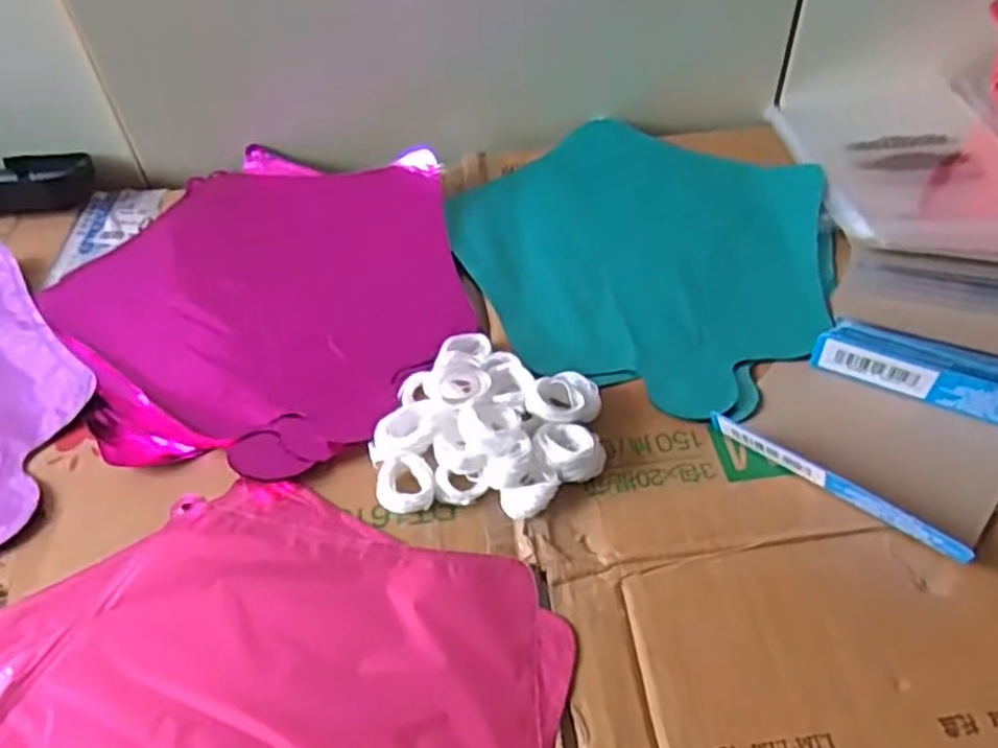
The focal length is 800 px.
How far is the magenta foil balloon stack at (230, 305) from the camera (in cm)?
46.6
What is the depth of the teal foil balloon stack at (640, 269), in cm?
47.3
